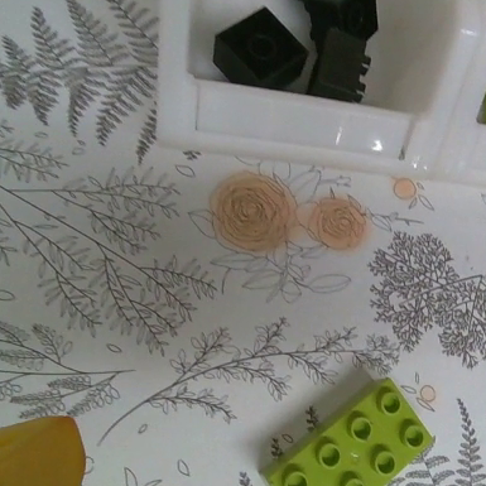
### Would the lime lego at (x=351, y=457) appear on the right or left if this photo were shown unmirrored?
Right

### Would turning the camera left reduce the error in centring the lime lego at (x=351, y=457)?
No

